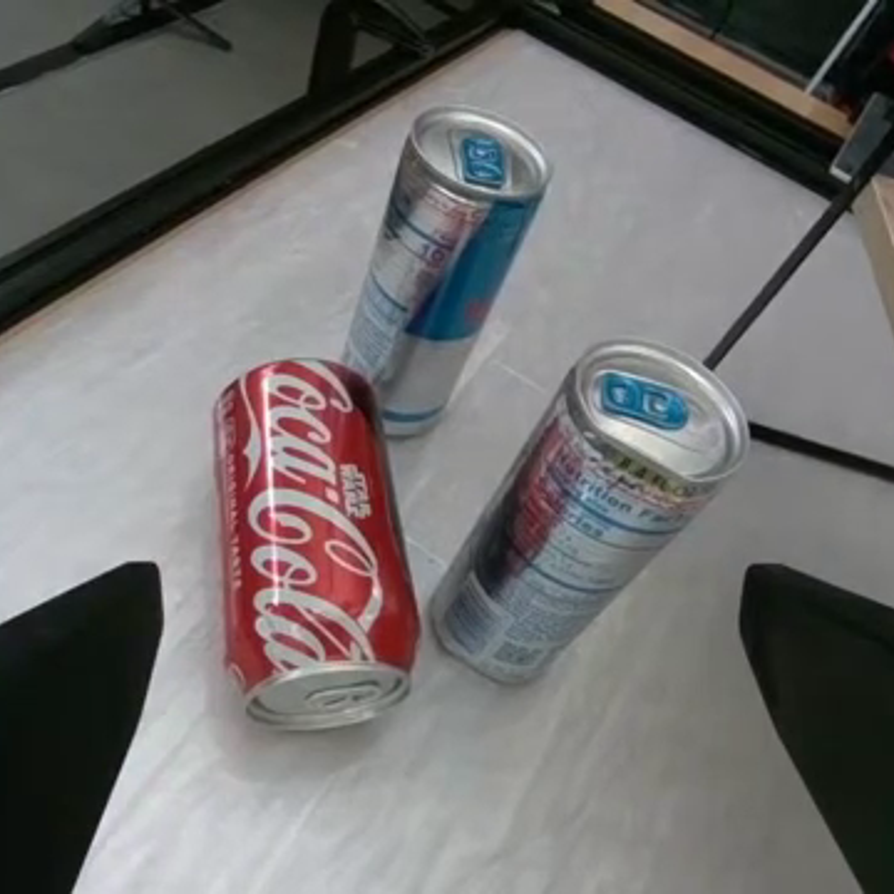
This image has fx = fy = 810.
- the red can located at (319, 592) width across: 5.8 cm
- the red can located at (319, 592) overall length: 12.5 cm
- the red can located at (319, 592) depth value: 24.1 cm
